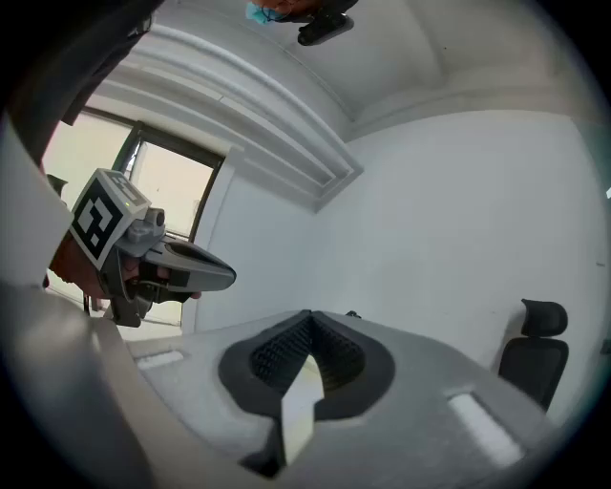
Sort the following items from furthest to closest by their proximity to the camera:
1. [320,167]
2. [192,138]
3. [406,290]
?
[320,167], [192,138], [406,290]

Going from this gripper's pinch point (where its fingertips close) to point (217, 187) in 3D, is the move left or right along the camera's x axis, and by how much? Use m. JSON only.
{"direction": "left", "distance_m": 0.697}

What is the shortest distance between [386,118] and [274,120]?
3.668ft

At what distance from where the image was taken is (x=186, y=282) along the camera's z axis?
11.3 cm

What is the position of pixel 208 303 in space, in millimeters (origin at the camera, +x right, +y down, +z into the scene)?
(-858, 529, 1064)

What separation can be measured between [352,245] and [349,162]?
0.760m

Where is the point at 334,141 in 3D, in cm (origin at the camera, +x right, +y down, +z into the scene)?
(22.5, -81.7, 101.8)

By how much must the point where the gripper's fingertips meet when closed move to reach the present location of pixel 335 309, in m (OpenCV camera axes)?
(0.243, 0.499, 1.003)

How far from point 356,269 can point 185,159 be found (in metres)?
1.919

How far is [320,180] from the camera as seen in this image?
1592 millimetres

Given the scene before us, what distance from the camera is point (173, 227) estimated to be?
1.180 metres

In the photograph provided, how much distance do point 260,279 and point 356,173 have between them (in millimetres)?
1382

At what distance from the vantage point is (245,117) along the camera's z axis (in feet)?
3.040

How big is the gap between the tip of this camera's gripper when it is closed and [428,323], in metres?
0.914

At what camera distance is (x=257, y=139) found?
3.678ft

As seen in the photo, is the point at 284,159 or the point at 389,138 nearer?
the point at 389,138

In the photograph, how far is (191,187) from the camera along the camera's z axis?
3.954ft

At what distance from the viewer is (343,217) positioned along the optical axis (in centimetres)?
129.0

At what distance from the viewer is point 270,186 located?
1.296 m

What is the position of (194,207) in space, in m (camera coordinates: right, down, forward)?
(-1.170, -0.365, 1.257)

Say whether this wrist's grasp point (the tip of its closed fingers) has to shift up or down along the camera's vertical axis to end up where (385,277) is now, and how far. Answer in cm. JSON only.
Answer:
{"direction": "down", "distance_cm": 17.6}

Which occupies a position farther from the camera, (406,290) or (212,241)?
(212,241)

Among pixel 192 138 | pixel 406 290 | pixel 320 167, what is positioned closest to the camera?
pixel 406 290

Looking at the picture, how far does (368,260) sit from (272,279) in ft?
3.030

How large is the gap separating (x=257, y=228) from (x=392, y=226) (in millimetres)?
1105

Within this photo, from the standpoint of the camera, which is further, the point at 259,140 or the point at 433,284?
the point at 259,140

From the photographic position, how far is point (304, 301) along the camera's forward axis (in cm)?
142.1
